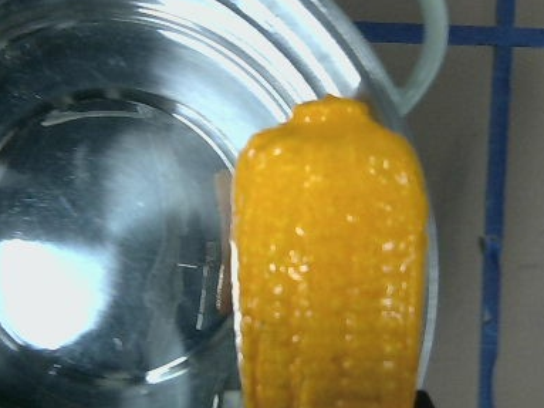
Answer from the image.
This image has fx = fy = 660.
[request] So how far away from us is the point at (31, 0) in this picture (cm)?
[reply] around 23.9 cm
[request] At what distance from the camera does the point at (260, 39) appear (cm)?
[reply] around 21.5 cm
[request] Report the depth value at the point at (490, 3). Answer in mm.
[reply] around 332 mm
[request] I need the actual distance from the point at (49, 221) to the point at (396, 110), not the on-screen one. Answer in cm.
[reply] around 17.4 cm
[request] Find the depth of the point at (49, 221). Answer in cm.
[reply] around 29.7 cm
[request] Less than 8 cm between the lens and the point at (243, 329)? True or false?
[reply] false
